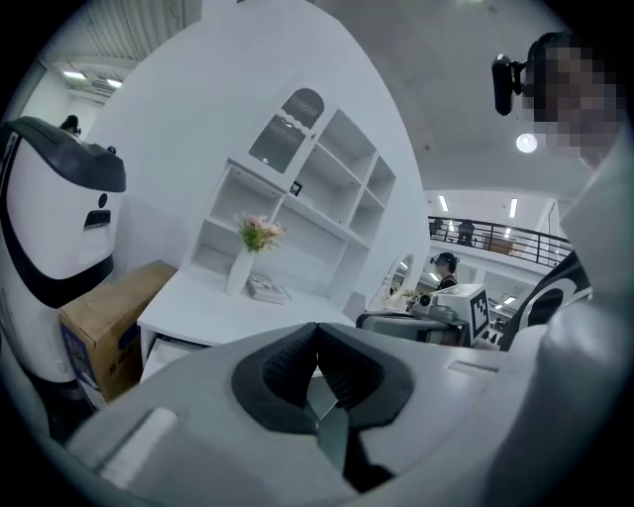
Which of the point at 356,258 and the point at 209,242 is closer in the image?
the point at 209,242

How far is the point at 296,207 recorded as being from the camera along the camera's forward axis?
86.1 cm

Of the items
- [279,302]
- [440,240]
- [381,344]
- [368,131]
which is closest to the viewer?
[381,344]

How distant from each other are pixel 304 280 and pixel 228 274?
0.567 meters

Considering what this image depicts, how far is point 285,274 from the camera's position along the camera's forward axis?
1.050 m

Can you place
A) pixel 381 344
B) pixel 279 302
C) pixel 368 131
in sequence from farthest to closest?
1. pixel 368 131
2. pixel 279 302
3. pixel 381 344

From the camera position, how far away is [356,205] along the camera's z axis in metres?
0.926

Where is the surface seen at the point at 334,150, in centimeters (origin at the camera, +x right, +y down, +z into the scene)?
(12.8, -77.9, 101.2)

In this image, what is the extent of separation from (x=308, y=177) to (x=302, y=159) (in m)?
0.310

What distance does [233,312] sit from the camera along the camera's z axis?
0.473m

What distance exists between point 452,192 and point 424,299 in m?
6.605

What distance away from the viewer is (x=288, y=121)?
0.588 m

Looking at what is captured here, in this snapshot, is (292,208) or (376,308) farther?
(376,308)

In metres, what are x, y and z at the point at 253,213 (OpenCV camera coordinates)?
(-0.387, -0.228, 0.840)

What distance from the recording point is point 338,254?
49.81 inches

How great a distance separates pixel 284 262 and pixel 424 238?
2353mm

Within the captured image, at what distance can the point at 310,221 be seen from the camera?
106.7 centimetres

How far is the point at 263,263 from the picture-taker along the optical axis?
3.117ft

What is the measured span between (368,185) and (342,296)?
1011mm

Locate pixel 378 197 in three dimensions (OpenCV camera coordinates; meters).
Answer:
(0.509, -0.449, 1.150)

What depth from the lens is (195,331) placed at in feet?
0.975

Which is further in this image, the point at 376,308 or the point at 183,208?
the point at 376,308

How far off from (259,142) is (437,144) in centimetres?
574.0
